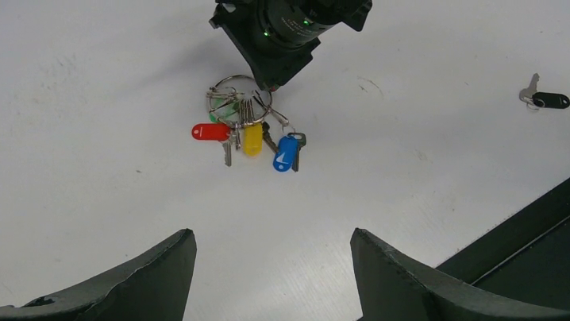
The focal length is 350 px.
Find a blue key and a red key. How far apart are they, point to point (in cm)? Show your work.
Blue key: pixel (287, 146), depth ≈ 42.0 cm
Red key: pixel (208, 131), depth ≈ 42.9 cm
Offset across the image ≈ 10.1 cm
Depth offset = 42.9 - 42.0 = 0.9 cm
Total distance = √(offset across the image² + depth offset²) = √(10.1² + 0.9²) = 10.1 cm
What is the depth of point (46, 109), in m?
0.444
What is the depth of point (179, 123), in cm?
43.7
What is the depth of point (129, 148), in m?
0.425
